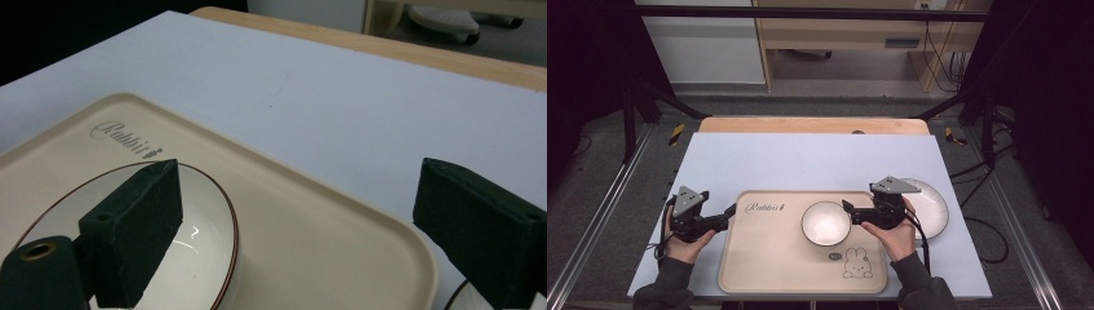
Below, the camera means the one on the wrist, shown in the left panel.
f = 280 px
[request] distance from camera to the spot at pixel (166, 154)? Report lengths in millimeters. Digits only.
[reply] 270
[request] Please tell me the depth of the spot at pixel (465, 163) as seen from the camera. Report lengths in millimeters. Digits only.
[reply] 232
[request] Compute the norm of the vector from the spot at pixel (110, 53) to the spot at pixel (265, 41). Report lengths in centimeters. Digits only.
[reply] 25.1
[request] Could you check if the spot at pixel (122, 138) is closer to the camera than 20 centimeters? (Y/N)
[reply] N
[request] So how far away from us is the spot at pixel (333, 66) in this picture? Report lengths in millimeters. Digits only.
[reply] 357
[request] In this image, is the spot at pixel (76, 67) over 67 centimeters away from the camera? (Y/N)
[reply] N
